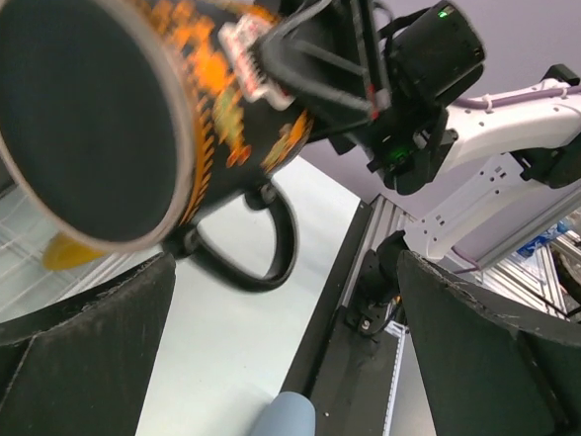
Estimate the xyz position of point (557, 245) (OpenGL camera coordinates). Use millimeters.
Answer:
(817, -85, -1173)

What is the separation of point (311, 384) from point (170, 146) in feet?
1.617

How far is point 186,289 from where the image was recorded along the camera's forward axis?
547mm

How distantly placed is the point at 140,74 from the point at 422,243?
548 mm

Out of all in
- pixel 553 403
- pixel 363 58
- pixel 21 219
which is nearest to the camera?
pixel 553 403

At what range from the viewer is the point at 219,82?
5.46 inches

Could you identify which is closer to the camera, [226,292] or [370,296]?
[226,292]

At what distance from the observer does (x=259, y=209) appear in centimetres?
22.2

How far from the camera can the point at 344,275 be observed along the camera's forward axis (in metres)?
0.720

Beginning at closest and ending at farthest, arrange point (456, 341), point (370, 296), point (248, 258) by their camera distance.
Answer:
point (456, 341), point (248, 258), point (370, 296)

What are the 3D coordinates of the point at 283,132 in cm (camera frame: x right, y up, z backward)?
(-0.4, 4.0, -18.3)

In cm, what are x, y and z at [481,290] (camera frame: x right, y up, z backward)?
(4.9, -1.8, -9.8)

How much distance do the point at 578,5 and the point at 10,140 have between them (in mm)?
805

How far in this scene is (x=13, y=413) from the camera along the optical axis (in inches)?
2.62

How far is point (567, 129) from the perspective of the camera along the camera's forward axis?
42.7 cm

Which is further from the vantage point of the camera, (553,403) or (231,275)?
(231,275)

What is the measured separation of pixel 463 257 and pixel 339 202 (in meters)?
0.335

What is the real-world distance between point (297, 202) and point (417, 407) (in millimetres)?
422

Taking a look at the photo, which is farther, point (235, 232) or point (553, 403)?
point (235, 232)

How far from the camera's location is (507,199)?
0.528 meters

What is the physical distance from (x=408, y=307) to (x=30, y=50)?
16.6cm

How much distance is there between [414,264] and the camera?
0.127 meters

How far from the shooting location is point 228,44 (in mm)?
146
